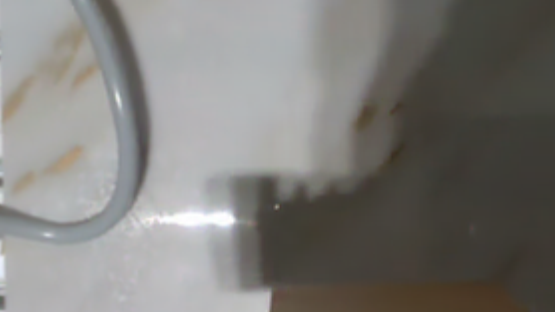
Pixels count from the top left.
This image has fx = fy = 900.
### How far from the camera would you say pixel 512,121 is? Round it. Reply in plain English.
Maybe 12 inches.

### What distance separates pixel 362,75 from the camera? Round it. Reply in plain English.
Maybe 12 inches.

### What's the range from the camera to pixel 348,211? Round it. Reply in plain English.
13 inches.

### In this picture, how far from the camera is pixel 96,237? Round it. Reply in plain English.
12 inches from the camera.

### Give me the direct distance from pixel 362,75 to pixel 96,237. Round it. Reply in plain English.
Just about 4 inches.

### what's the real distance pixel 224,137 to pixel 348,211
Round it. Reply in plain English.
The distance is about 2 inches.

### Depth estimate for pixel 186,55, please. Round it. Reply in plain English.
Around 12 inches.

